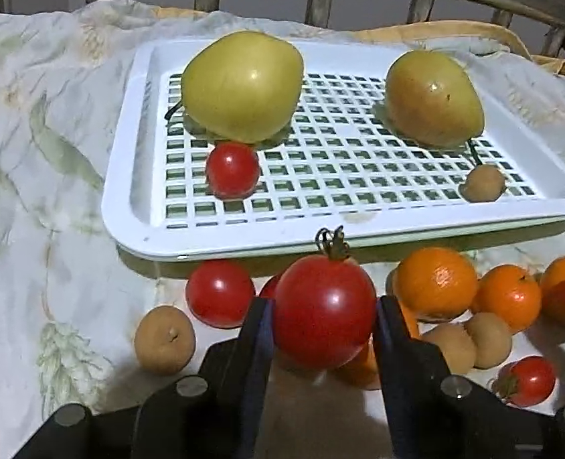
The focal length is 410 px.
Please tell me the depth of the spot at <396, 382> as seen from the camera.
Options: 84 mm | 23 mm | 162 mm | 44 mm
84 mm
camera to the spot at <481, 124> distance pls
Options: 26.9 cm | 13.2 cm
26.9 cm
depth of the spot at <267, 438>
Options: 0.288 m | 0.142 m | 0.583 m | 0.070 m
0.142 m
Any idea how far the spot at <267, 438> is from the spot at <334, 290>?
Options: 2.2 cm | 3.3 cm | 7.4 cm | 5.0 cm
7.4 cm
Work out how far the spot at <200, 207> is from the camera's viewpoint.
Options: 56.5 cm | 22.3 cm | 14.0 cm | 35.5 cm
22.3 cm
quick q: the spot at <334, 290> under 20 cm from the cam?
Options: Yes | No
Yes
